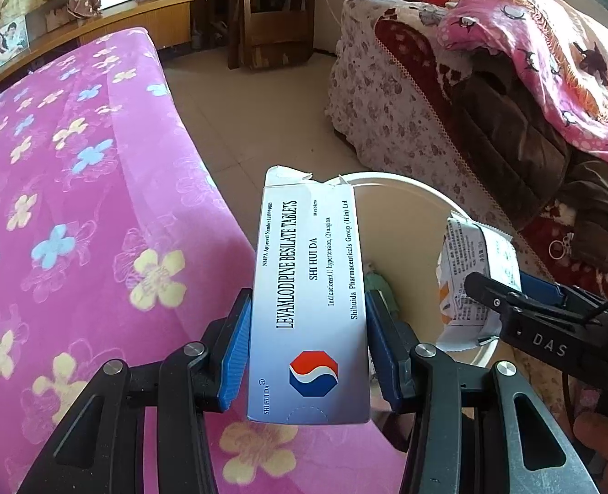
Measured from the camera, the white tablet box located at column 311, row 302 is 4.3 inches away.
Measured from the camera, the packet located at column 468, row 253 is 7.5 inches away.
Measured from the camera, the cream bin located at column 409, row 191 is 13.0 inches away.
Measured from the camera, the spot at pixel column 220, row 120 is 35.6 inches away.
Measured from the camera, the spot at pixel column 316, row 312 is 4.2 inches away.
